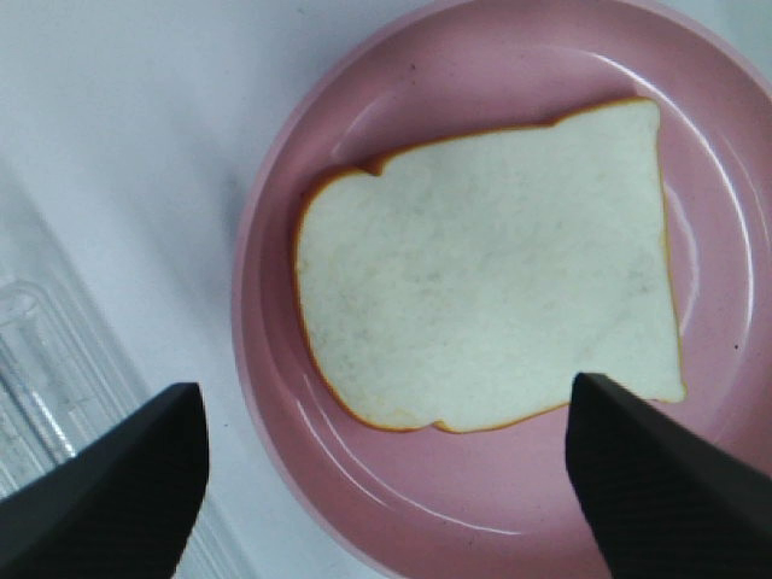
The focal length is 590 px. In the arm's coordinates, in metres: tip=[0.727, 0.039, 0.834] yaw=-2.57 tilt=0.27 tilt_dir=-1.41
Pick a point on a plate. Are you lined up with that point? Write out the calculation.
Plate: pixel (427, 503)
Where the gripper would land: (353, 330)
Gap right in the image ≈ 0.030 m
Gap up in the image ≈ -0.072 m
Image right, in the arm's axes = (cos(yaw), sin(yaw)) = (cos(-2.57), sin(-2.57)) = (-0.841, -0.541)
Image up, in the arm's axes = (-sin(yaw), cos(yaw)) = (0.541, -0.841)
Move = gap right × image right + gap up × image up = 0.030 × (-0.841, -0.541) + (-0.072) × (0.541, -0.841) = (-0.064, 0.044) m
Target = tip + move = (0.727, 0.039) + (-0.064, 0.044) = (0.663, 0.083) m
Distance to move = √((-0.064)² + 0.044²) = 0.078 m
Lined up (within 0.02 m)? 0.078 ≥ 0.02, so no
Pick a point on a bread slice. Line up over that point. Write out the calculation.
Bread slice: pixel (491, 268)
Where the gripper would land: (353, 330)
Gap right in the image ≈ 0.045 m
Gap up in the image ≈ 0.021 m
Image right, in the arm's axes = (cos(yaw), sin(yaw)) = (cos(-2.57), sin(-2.57)) = (-0.841, -0.541)
Image up, in the arm's axes = (-sin(yaw), cos(yaw)) = (0.541, -0.841)
Move = gap right × image right + gap up × image up = 0.045 × (-0.841, -0.541) + 0.021 × (0.541, -0.841) = (-0.026, -0.042) m
Target = tip + move = (0.727, 0.039) + (-0.026, -0.042) = (0.701, -0.003) m
Distance to move = √((-0.026)² + (-0.042)²) = 0.049 m
Lined up to begin with (within 0.02 m)? 0.049 ≥ 0.02, so no
